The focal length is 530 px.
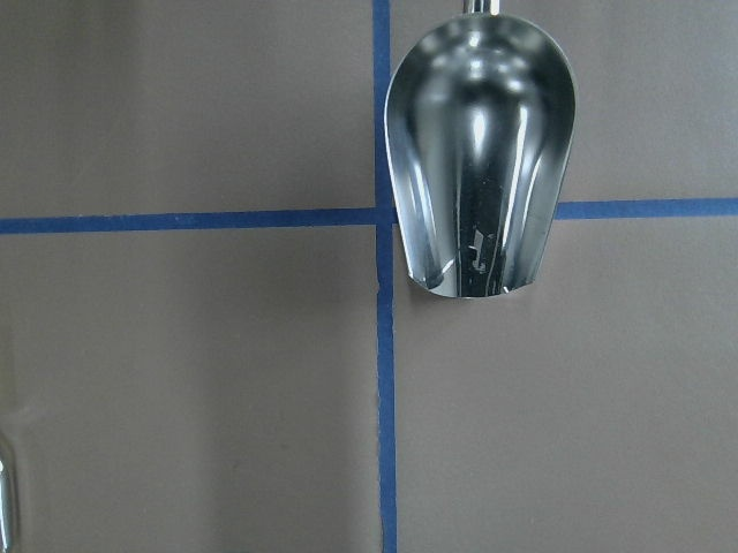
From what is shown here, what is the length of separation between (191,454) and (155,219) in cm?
14.7

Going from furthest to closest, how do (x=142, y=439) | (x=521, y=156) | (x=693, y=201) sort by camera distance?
(x=142, y=439) → (x=693, y=201) → (x=521, y=156)

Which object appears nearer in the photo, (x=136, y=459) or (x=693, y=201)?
(x=693, y=201)

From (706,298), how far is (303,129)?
0.254m

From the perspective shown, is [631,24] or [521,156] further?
[631,24]

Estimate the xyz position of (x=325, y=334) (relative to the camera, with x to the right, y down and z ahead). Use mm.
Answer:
(-27, 36, 322)

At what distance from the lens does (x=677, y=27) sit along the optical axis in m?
0.302

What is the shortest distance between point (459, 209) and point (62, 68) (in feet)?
0.856

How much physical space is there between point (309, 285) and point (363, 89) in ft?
0.399

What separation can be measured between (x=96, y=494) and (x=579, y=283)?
32.3 centimetres

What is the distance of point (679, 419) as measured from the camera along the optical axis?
0.307 meters

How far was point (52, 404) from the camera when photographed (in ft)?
1.101

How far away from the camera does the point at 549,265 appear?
0.311 m

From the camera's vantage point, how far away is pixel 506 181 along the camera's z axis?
285 millimetres

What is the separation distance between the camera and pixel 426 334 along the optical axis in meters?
0.317

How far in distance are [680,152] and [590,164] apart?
0.165 ft

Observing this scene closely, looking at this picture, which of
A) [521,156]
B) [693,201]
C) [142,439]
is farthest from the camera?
[142,439]

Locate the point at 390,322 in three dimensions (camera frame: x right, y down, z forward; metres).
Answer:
(0.012, 0.028, 0.319)

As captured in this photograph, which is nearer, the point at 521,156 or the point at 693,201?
the point at 521,156

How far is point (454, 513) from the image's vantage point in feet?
1.041

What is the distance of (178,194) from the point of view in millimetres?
327

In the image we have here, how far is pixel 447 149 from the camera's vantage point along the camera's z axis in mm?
285

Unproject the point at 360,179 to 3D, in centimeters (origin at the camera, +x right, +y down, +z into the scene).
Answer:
(-0.6, -5.7, 31.9)
